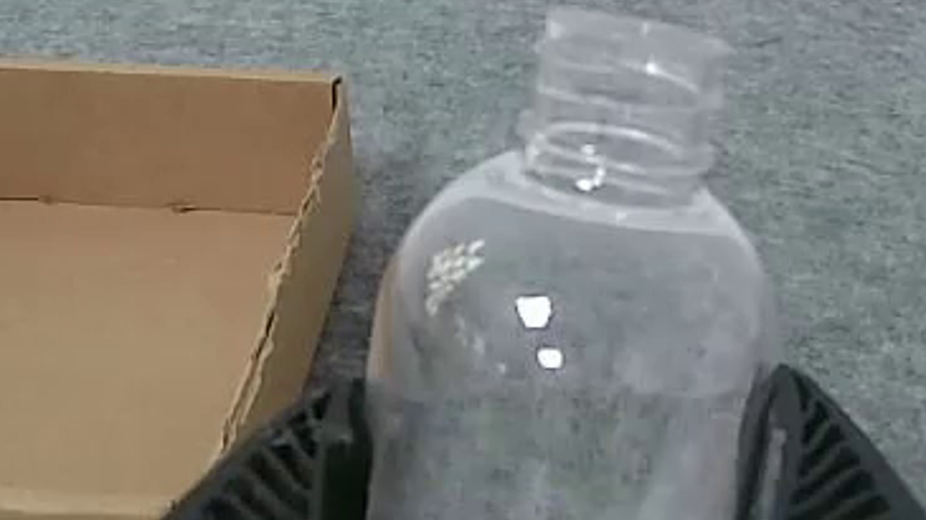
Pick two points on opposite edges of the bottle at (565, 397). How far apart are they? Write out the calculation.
True size ≈ 4.1 cm
Opposite edges: (368, 394), (744, 400)
Size in the image = √((744 − 368)² + (400 − 394)²) = 376 px
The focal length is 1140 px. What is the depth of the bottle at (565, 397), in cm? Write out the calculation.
Distance = focal length × true size ÷ size in the image = 1140 × 4.1 ÷ 376 = 12.4 cm
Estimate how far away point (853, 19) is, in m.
0.484
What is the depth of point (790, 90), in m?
0.440
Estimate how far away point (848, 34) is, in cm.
47.4
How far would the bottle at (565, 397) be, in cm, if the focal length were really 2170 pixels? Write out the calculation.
Distance = focal length × true size ÷ size in the image = 2170 × 4.1 ÷ 376 = 23.7 cm
